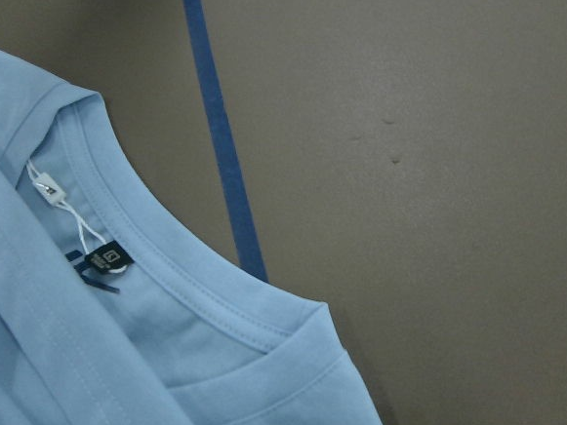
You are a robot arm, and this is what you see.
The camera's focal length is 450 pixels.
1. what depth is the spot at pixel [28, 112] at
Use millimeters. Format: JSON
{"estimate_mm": 238}
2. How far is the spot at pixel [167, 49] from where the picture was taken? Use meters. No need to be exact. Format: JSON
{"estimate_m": 0.25}
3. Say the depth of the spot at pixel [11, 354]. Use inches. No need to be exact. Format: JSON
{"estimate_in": 7}
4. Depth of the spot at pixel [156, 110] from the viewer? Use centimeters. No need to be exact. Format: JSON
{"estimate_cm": 23}
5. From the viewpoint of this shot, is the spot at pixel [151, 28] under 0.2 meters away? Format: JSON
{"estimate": false}
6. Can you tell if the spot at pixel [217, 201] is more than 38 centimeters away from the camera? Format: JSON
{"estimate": false}
